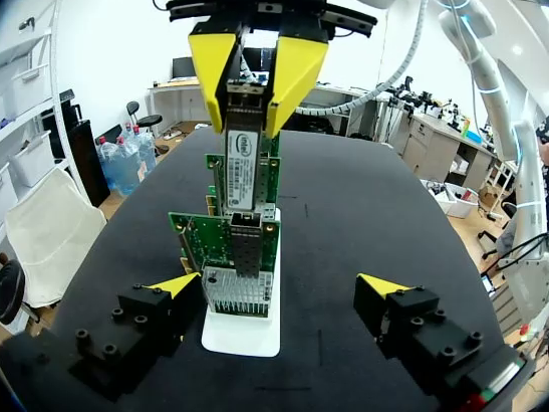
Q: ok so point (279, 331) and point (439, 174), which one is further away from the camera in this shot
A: point (439, 174)
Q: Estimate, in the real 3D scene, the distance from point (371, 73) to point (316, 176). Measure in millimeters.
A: 2797 mm
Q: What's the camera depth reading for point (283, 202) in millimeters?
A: 373 mm
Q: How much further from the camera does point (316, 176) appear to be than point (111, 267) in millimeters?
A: 227 mm
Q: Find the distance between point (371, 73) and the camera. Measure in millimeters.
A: 2259 mm
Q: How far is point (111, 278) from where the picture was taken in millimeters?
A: 213 mm
